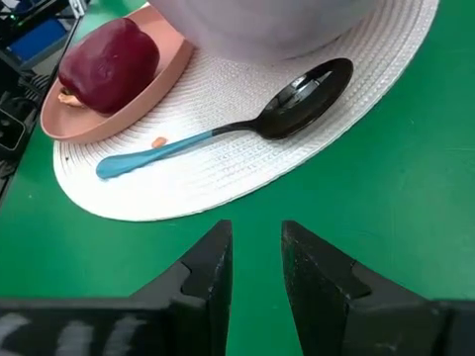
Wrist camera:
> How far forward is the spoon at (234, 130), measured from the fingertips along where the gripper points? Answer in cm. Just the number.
12.1
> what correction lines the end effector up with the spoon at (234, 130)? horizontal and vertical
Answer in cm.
left 0.4; up 1.0
